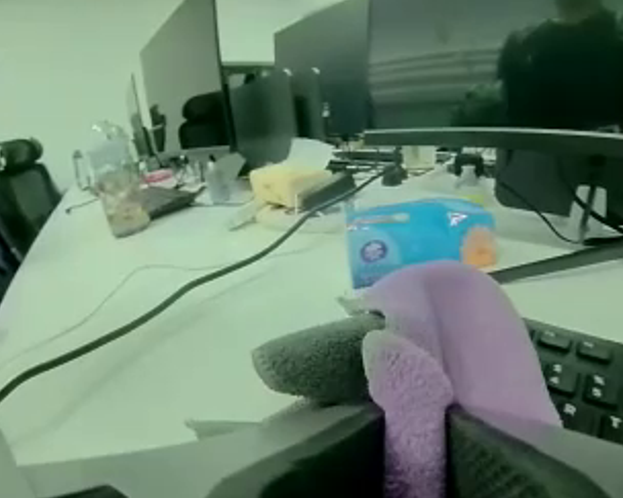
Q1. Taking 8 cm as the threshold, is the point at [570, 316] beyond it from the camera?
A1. yes

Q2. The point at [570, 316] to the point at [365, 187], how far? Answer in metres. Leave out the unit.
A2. 0.402

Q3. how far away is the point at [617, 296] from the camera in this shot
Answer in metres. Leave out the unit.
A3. 0.164

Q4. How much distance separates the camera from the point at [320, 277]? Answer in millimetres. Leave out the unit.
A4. 309

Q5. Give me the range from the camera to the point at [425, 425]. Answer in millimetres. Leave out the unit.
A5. 88

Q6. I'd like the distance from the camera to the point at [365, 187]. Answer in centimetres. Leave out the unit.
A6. 52.5

